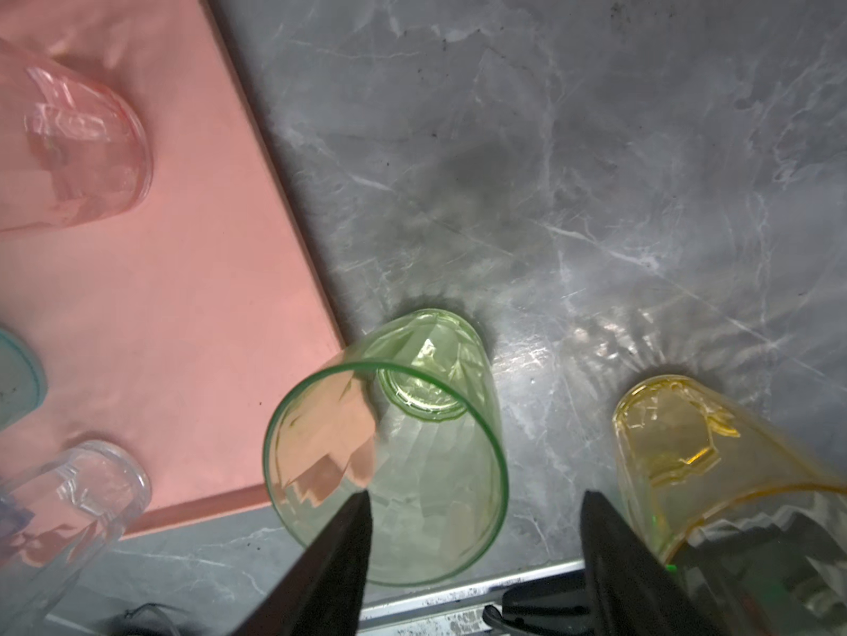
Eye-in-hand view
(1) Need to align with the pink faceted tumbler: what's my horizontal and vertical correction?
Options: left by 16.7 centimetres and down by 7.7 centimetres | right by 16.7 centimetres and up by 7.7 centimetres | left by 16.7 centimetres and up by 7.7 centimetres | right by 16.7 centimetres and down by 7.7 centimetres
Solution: left by 16.7 centimetres and up by 7.7 centimetres
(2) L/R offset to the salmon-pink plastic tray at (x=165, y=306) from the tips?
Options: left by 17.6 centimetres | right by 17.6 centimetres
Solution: left by 17.6 centimetres
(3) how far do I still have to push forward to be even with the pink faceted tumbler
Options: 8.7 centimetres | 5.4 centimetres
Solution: 8.7 centimetres
